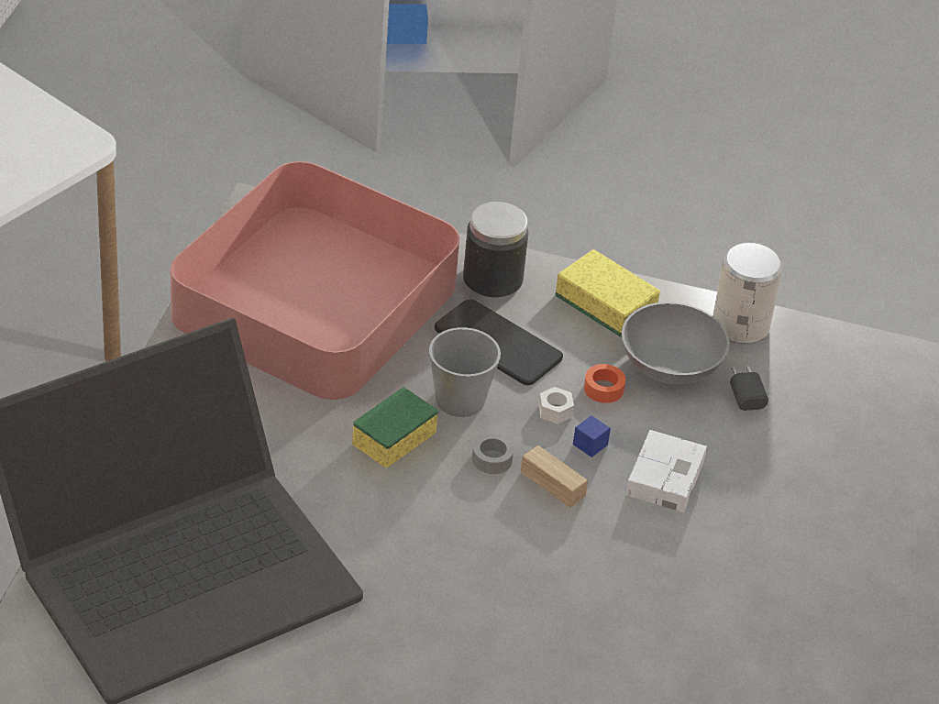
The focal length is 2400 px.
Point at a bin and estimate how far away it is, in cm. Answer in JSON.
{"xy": [316, 277], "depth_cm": 304.7}
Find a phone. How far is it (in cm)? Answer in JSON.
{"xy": [511, 340], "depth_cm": 297.7}
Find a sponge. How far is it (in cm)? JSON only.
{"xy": [603, 291], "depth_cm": 301.4}
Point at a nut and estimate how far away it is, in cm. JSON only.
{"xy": [555, 411], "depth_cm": 287.3}
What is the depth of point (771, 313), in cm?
300.1
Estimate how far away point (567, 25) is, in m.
4.491
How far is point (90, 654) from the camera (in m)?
2.556
